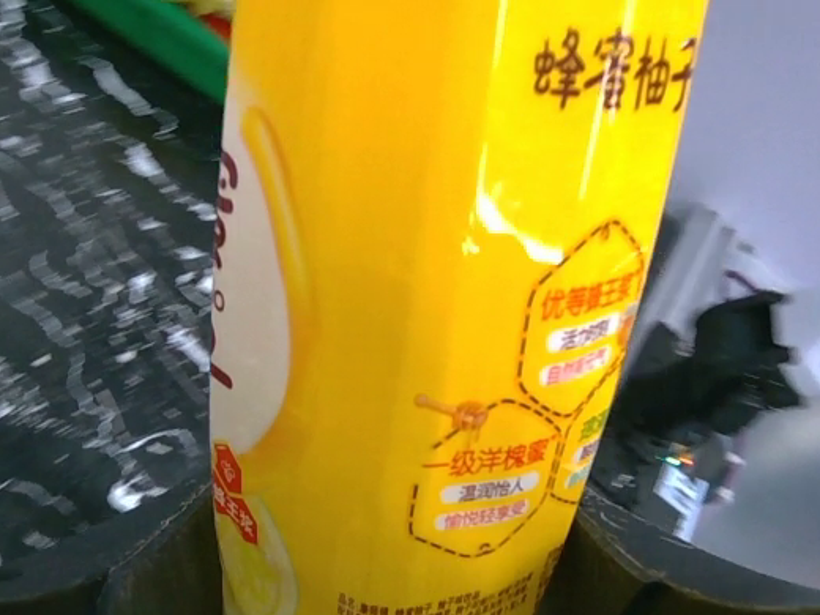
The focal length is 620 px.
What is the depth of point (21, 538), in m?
0.34
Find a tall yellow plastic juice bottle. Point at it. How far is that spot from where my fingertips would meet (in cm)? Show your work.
Where the fingertips would meet: at (382, 464), depth ≈ 14.9 cm
Tall yellow plastic juice bottle: at (445, 172), depth ≈ 6.0 cm
Forward = object depth - fingertip depth = 6.0 - 14.9 = -8.9 cm
Right of the fingertips ≈ 0.7 cm
Down from the fingertips ≈ -4.0 cm
Total distance = sqrt(forward^2 + right^2 + down^2) = sqrt((-8.9)^2 + 0.7^2 + (-4.0)^2) = 9.8 cm
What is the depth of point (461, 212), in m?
0.06
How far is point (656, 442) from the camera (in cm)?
53.8
